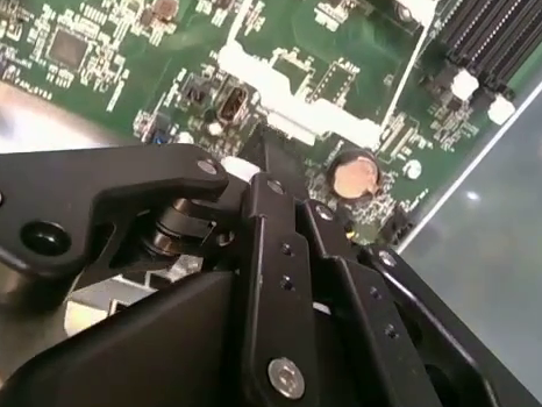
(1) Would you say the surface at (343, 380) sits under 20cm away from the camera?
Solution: yes
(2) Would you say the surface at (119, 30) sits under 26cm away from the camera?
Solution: yes
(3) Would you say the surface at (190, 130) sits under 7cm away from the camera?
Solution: no
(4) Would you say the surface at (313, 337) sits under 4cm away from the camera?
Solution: no
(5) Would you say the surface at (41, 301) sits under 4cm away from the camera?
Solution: no
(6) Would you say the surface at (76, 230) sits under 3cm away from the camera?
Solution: no
